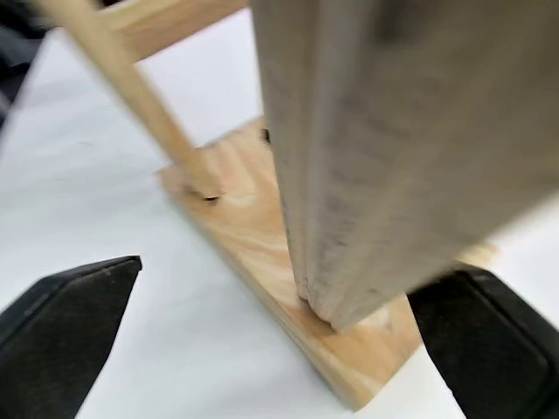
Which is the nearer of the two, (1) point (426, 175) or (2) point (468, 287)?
(1) point (426, 175)

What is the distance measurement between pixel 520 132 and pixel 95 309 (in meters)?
0.096

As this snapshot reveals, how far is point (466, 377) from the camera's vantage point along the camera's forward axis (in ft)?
0.214

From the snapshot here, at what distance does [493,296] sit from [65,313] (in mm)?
100

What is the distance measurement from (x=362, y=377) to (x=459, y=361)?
2.85 inches

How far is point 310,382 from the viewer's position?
0.143 metres

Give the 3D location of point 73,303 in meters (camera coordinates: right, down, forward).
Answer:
(-0.049, 0.017, 0.065)

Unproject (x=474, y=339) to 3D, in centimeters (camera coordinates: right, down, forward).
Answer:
(4.7, 2.5, 6.2)

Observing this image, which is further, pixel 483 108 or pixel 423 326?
pixel 423 326

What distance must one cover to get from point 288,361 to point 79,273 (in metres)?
0.118

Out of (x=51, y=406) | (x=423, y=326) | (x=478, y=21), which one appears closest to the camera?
(x=478, y=21)

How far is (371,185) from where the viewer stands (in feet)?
0.161

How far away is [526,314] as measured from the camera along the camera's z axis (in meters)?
0.056

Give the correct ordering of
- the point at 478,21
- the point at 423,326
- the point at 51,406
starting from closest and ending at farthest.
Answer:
1. the point at 478,21
2. the point at 51,406
3. the point at 423,326

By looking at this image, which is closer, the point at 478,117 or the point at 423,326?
the point at 478,117

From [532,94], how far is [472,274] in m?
0.048

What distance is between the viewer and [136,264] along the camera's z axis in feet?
0.307

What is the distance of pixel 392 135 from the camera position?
0.130 feet

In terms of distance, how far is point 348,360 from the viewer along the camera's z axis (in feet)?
0.439

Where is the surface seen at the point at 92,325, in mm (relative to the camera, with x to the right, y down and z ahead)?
(-49, 25, 71)

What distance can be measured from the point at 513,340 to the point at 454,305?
0.015 meters

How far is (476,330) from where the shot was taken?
0.203ft

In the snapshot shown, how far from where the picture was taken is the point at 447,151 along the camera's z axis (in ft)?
0.126
